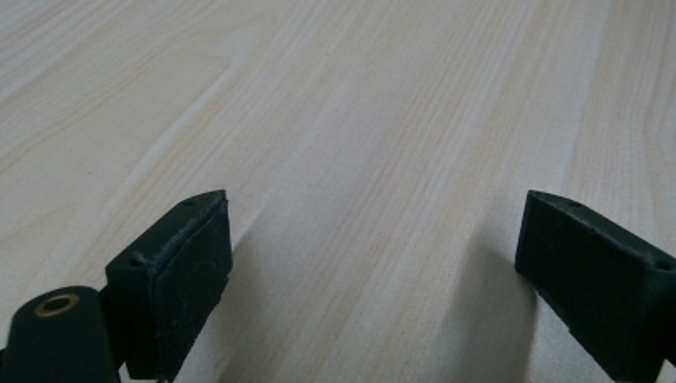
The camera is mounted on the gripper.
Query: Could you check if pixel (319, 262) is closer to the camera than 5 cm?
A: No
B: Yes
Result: A
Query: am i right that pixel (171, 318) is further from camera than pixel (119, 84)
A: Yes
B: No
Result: B
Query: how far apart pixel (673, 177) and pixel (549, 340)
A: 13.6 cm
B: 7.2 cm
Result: B
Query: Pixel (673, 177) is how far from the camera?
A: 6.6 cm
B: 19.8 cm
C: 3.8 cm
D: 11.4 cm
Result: D
